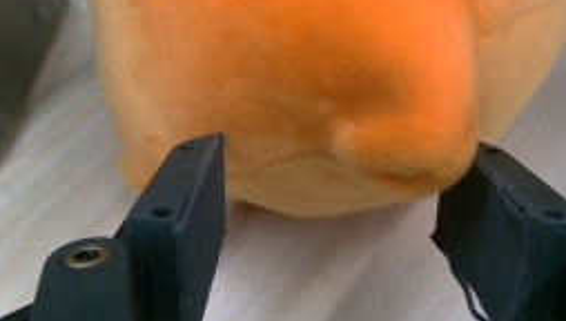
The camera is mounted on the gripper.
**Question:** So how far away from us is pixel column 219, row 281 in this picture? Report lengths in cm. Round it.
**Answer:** Close to 15 centimeters.

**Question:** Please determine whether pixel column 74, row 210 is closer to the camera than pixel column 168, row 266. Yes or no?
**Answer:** No.

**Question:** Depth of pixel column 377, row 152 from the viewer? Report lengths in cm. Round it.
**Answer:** Close to 8 centimeters.

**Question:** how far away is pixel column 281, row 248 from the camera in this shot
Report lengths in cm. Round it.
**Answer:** Roughly 15 centimeters from the viewpoint.

